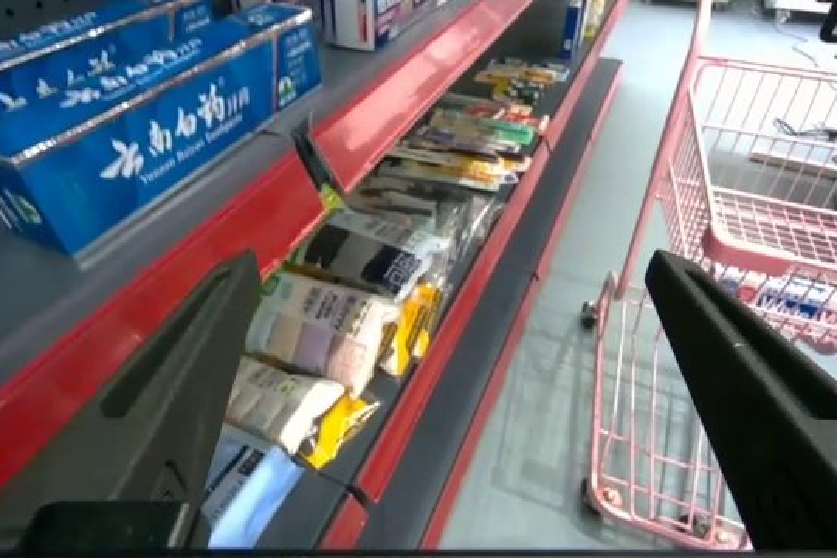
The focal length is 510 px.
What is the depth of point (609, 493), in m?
0.982
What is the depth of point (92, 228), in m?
0.205
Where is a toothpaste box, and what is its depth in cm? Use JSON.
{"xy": [75, 157], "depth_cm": 19.0}
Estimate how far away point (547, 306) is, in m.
1.436
